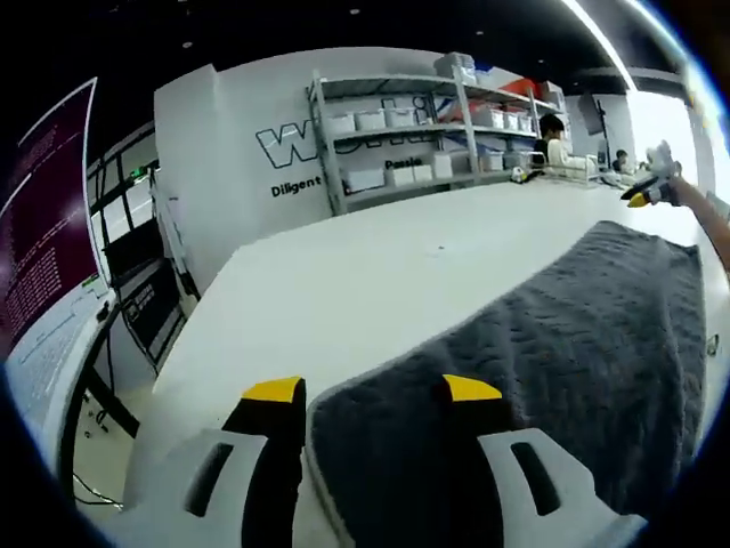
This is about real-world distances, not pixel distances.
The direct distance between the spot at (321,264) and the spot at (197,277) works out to 94 inches.
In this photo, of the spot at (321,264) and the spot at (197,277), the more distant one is the spot at (197,277).
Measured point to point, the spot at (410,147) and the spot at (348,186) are 41 inches apart.
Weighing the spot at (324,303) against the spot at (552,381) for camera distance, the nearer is the spot at (552,381).
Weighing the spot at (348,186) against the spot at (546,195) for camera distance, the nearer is the spot at (546,195).
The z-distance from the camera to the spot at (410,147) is 103 inches.
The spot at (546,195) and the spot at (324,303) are 35 inches apart.
